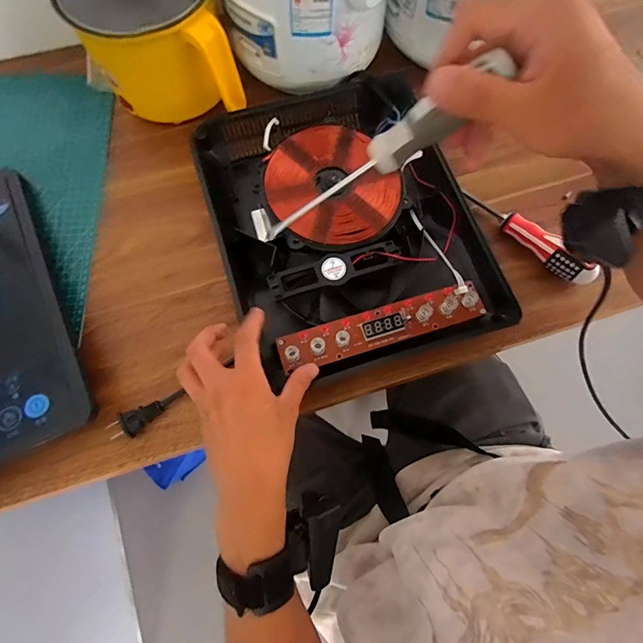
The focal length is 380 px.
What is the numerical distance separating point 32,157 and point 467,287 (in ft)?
1.823

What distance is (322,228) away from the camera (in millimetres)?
404

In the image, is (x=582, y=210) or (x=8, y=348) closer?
(x=582, y=210)

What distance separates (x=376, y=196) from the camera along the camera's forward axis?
16.54 inches

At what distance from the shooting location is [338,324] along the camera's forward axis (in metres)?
0.374

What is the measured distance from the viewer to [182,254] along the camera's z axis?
1.495 ft

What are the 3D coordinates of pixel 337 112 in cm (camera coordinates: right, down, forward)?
(2.1, -26.3, 48.4)

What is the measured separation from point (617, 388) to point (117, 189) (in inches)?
29.96

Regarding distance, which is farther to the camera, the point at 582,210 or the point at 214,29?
the point at 214,29

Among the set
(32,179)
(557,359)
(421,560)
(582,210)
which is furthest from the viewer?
(557,359)

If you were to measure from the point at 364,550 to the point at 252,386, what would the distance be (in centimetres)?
27.6

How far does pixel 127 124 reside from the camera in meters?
0.517

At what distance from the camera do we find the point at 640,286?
0.331 metres

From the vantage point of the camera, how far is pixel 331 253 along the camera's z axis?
0.403 m

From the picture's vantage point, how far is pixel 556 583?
0.739 feet

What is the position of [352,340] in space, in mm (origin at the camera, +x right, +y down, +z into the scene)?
(31, 19, 367)

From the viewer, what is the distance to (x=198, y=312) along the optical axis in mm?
433

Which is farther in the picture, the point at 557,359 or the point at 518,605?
the point at 557,359

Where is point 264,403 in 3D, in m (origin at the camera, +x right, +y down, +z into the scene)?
(-0.045, 0.065, 0.296)

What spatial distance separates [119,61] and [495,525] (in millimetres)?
612

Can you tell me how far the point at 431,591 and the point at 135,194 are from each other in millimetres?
520

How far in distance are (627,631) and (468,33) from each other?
1.045 feet

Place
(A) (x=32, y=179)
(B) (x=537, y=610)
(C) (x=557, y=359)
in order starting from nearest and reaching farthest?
(B) (x=537, y=610) < (A) (x=32, y=179) < (C) (x=557, y=359)
